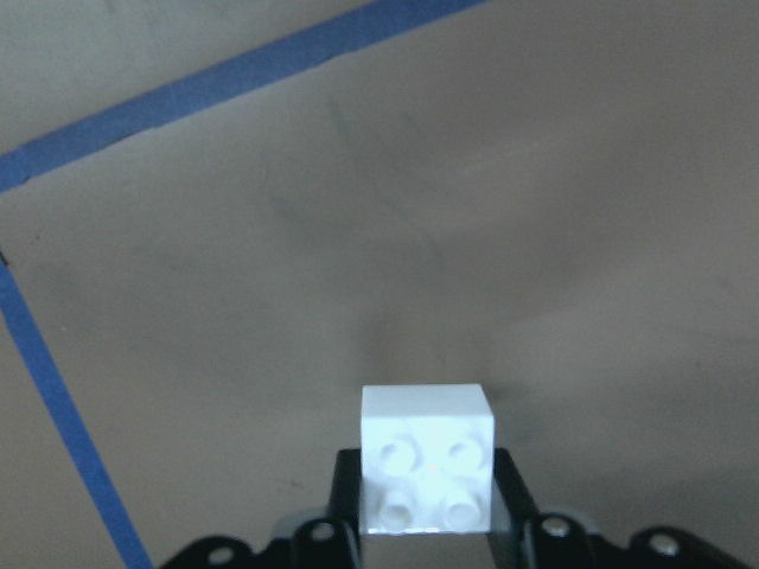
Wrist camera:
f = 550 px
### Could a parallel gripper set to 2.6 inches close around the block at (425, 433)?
yes

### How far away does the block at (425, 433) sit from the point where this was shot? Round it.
Estimated at 0.14 metres.

